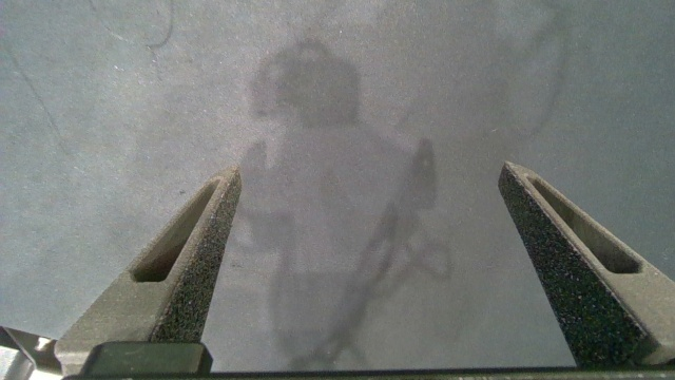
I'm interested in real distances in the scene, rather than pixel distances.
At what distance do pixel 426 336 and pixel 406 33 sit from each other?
0.211 metres

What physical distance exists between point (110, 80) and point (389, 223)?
18.2cm

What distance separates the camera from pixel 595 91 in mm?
207

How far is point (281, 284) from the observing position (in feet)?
0.769

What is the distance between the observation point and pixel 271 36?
18.5 centimetres

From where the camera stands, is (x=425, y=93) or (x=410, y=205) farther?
(x=410, y=205)

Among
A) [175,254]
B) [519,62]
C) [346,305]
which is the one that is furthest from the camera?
[346,305]

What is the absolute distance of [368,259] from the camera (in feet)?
0.764

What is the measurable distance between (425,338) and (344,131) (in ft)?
0.553

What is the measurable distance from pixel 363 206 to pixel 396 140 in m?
0.046

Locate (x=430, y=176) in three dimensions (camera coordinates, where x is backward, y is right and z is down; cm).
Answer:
(-21.7, 5.6, -0.9)

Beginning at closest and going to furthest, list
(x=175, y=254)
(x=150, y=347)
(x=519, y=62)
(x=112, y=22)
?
(x=150, y=347) → (x=175, y=254) → (x=112, y=22) → (x=519, y=62)

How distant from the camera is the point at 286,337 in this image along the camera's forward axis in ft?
0.817

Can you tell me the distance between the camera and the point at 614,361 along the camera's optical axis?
0.073 metres

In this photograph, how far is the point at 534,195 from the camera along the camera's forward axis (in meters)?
0.101

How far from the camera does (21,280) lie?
219 mm

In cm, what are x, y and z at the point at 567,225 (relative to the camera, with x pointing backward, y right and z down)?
(-9.5, 6.3, 1.0)

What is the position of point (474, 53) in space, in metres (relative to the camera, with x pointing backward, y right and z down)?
(-0.195, 0.076, -0.079)

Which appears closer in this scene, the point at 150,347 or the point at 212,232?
the point at 150,347

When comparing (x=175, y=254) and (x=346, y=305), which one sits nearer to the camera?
(x=175, y=254)

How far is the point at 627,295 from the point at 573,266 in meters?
0.013

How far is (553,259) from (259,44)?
0.170m

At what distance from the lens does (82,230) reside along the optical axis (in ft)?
0.694
